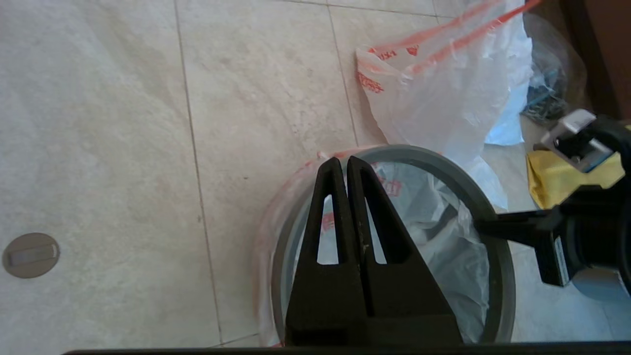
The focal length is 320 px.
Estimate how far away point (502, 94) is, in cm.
44.9
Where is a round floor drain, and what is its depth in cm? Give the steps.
Pixel: (31, 253)
Endpoints: (26, 234), (35, 276)
Size in pixels = sqrt((35 - 26)**2 + (276 - 234)**2) = 43 px
Actual size ~ 5.7 cm
Depth = focal length * actual size / size in pixels = 320 * 5.7 / 43 = 42.4 cm
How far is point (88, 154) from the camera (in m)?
0.478
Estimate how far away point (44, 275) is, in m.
0.425
